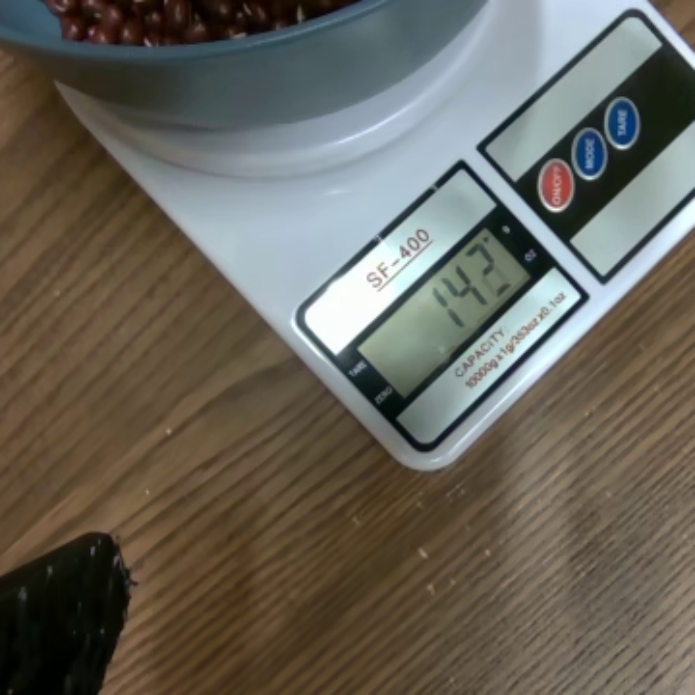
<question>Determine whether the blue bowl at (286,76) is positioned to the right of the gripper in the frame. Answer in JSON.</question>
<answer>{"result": false}</answer>
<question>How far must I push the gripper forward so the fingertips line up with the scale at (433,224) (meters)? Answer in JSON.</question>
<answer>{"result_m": 0.107}</answer>
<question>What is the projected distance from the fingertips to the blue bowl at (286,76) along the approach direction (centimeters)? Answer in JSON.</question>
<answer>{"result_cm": 6.0}</answer>
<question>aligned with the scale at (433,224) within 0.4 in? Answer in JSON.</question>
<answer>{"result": false}</answer>
